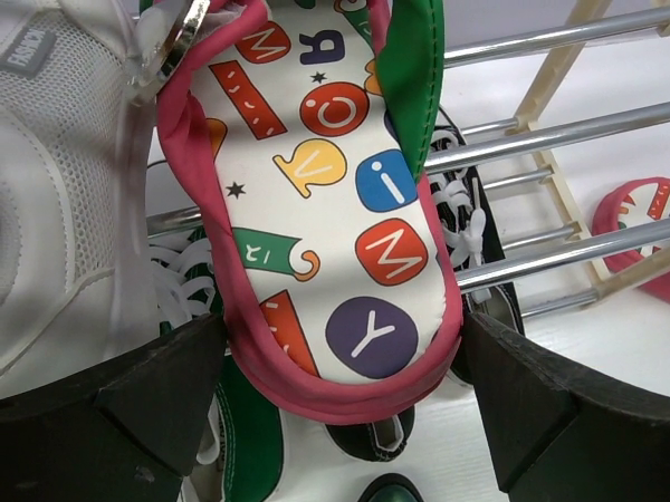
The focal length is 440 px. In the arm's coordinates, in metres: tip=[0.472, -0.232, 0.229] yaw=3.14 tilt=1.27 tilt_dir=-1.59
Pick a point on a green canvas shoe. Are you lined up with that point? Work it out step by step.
Green canvas shoe: pixel (241, 456)
Spot straight below the gripper: (343, 321)
Offset right in the picture ≈ -0.058 m
Offset up in the picture ≈ -0.044 m
Picture right, in the arm's axes = (cos(yaw), sin(yaw)) = (cos(3.14), sin(3.14)) = (-1.000, 0.002)
Picture up, in the arm's axes = (-sin(yaw), cos(yaw)) = (-0.002, -1.000)
Move = offset right × picture right + offset up × picture up = -0.058 × (-1.000, 0.002) + (-0.044) × (-0.002, -1.000) = (0.058, 0.044) m
New position = tip + move = (0.472, -0.232) + (0.058, 0.044) = (0.530, -0.188) m
Length of the move = √(0.058² + 0.044²) = 0.073 m
Lined up (within 0.02 m)? 0.073 ≥ 0.02, so no
